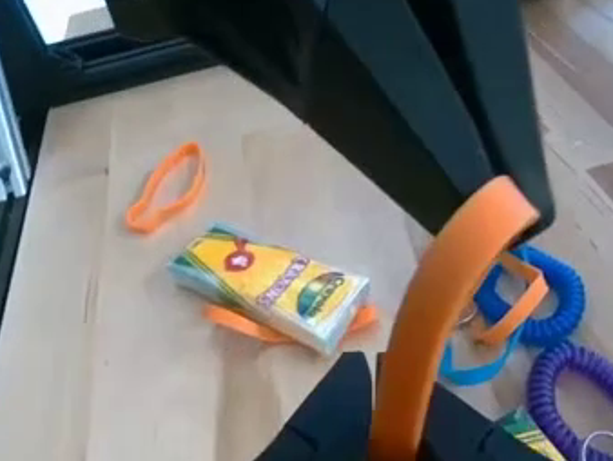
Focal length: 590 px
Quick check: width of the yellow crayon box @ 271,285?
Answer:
about 3.9 cm
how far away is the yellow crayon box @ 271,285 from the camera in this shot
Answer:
about 26.7 cm
